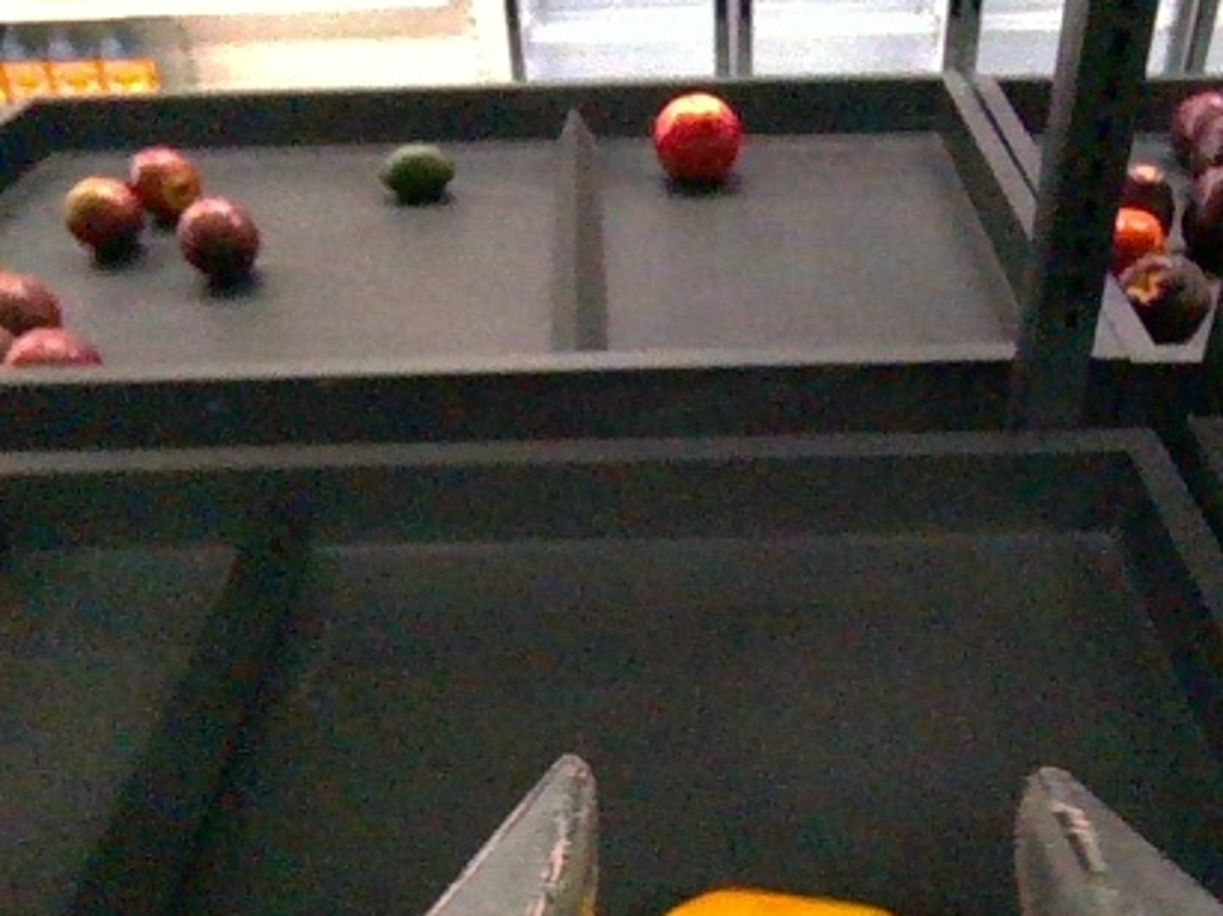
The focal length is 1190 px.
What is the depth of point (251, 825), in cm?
66.0
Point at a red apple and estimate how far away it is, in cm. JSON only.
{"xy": [694, 132], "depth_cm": 138.6}
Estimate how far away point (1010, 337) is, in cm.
107.9
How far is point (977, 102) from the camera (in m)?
1.462
